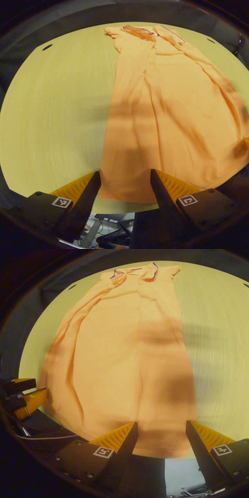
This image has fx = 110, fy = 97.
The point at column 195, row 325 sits 0.132 metres from the camera.
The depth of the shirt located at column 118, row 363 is 0.161 metres.
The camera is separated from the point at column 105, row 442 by 0.094 metres.
